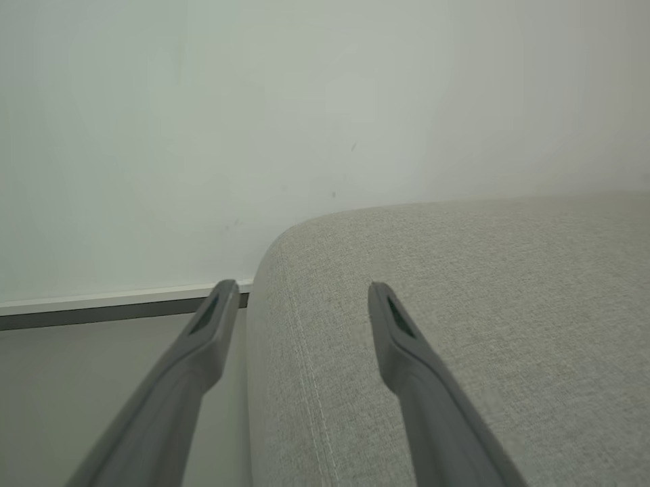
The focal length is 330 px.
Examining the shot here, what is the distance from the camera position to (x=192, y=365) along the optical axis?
75 millimetres

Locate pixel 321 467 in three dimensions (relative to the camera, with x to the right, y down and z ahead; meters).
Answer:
(-0.002, 0.117, 0.162)

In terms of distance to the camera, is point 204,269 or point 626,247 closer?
point 626,247

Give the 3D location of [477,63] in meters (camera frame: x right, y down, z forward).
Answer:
(0.243, -0.290, 0.557)

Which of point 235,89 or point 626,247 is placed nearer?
point 626,247

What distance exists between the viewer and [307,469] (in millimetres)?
166

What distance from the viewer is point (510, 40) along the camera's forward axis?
549 millimetres

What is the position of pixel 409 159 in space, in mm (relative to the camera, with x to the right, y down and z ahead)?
(152, -153, 620)

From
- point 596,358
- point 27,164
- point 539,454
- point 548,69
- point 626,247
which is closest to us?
point 539,454

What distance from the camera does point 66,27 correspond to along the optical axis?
40.8 cm

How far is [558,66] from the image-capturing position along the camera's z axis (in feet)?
1.93

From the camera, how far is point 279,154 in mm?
559

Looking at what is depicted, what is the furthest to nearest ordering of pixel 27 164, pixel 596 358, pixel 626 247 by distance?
pixel 27 164 → pixel 626 247 → pixel 596 358

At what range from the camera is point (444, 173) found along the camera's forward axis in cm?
65.2

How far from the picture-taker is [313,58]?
19.63 inches

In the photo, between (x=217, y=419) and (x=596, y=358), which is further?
(x=217, y=419)

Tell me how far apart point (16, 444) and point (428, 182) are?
80.8 cm

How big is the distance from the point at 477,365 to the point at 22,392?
690 millimetres

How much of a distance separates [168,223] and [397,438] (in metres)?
0.54

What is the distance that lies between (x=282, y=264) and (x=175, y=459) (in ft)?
0.83

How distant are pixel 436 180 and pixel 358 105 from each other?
220mm

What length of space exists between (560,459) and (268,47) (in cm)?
53.6

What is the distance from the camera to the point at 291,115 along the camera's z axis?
53.2cm
